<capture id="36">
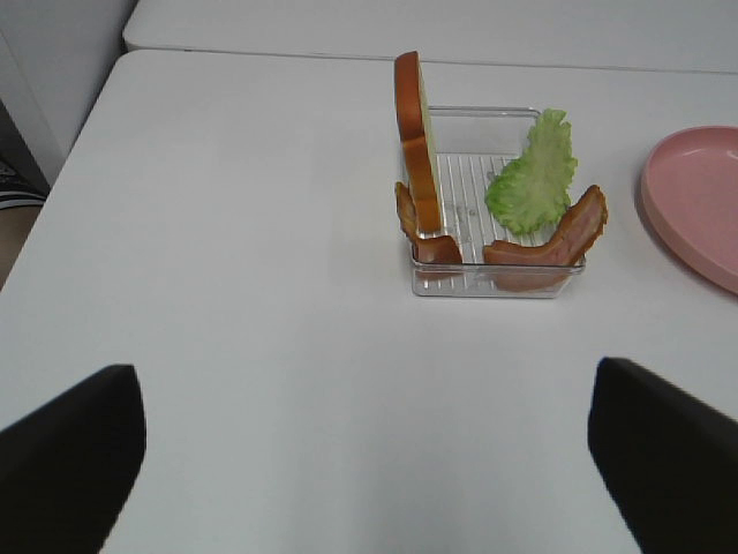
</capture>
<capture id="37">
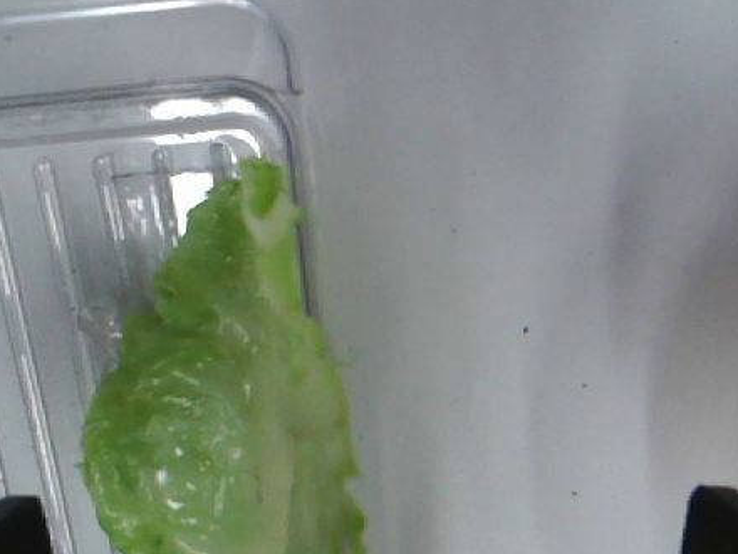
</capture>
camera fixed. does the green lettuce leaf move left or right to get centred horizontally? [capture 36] left
